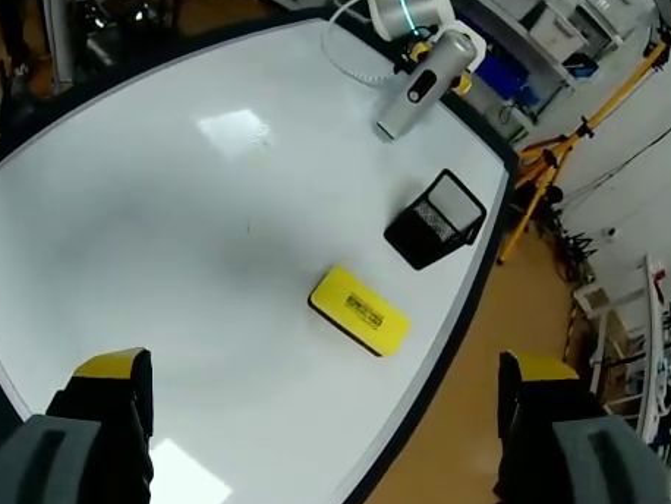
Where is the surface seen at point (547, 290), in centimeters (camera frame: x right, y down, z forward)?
(148.5, 30.8, 179.6)

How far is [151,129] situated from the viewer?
0.328 metres

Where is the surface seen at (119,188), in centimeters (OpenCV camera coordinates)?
(-24.8, -6.7, 28.6)

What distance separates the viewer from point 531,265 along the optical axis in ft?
5.941

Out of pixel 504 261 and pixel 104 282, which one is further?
pixel 504 261

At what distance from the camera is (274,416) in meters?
0.268

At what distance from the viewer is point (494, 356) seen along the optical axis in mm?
1404

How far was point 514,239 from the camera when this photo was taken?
63.48 inches

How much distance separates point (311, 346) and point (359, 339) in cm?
5.1

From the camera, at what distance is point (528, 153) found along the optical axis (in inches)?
64.43

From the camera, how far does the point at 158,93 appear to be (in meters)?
0.351

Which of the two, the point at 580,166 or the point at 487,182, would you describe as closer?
the point at 487,182

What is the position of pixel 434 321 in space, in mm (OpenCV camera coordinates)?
(128, 92, 381)

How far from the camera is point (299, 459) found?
0.845 feet

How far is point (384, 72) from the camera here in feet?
1.908

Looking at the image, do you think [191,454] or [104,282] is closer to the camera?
[191,454]

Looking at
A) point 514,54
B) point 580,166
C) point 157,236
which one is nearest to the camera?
point 157,236

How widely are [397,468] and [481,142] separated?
1.199m

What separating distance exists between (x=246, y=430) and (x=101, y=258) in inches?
8.87

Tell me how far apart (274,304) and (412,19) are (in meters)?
0.590

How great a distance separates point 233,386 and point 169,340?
7.5 cm

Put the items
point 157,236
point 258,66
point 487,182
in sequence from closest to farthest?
point 157,236
point 258,66
point 487,182

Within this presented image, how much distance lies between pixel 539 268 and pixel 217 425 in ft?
7.318
